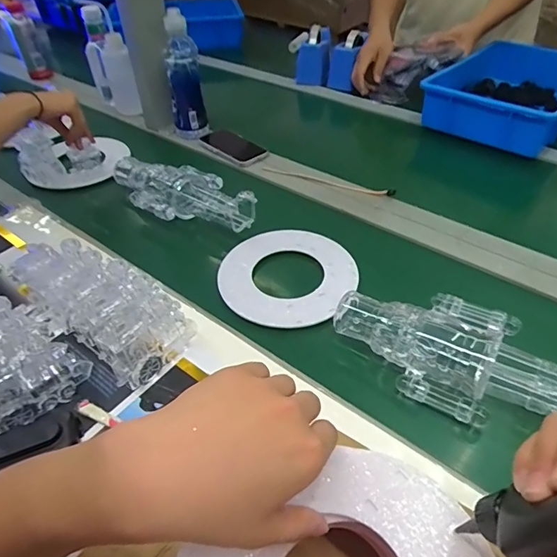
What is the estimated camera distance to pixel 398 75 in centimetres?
102.2

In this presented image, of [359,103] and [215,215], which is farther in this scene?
[359,103]

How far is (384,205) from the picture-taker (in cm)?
75.7

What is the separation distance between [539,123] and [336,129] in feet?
1.842

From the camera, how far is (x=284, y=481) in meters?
0.241

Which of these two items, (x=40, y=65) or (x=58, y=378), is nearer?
(x=58, y=378)

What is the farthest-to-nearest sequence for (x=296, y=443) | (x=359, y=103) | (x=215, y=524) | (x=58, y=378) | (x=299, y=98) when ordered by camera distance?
(x=299, y=98)
(x=359, y=103)
(x=58, y=378)
(x=296, y=443)
(x=215, y=524)

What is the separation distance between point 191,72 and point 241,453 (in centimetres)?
85.1

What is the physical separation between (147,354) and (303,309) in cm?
20.2

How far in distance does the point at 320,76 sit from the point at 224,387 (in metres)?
1.087

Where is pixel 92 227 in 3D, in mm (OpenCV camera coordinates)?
(-306, -83, 742)

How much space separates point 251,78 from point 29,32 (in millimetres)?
628

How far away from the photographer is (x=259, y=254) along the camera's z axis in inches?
26.12

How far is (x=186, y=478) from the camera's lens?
8.58 inches

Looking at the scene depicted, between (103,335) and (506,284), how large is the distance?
556 millimetres

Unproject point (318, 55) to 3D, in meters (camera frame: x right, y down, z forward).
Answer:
(0.101, -0.559, 1.110)

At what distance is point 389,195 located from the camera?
757mm

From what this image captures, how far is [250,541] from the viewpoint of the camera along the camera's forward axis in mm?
247

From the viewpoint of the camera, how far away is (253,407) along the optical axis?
250mm

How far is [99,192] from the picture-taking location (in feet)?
2.737

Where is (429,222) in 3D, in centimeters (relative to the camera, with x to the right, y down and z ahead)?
(24.7, -9.1, 71.6)

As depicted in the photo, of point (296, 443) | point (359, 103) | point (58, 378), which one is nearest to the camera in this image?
point (296, 443)
